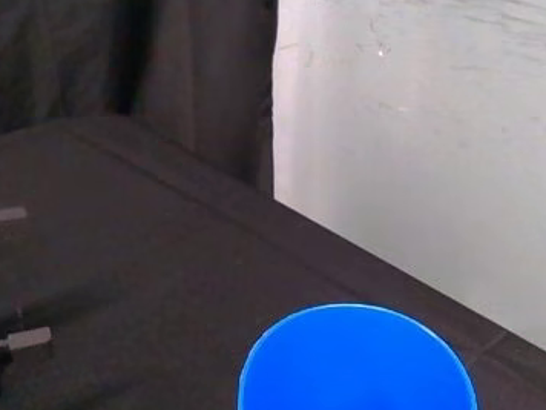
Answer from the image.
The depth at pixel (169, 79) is 83.5 cm.
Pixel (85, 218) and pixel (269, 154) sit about 31.9 cm from each other.
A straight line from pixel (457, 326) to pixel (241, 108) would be 47.0 cm long.
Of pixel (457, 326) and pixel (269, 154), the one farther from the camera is pixel (269, 154).
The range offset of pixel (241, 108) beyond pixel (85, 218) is 23.7 cm.
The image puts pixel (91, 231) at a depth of 55.5 cm.
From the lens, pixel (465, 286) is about 79.3 cm away.
